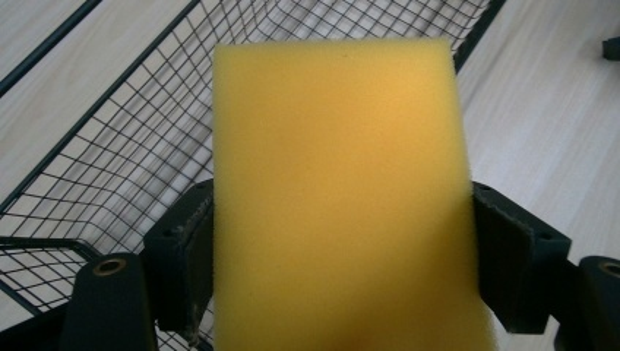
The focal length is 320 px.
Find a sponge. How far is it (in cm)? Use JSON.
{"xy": [339, 190], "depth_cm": 8.0}
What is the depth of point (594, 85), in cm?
26.3
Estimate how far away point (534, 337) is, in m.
0.22
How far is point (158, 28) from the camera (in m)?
0.26
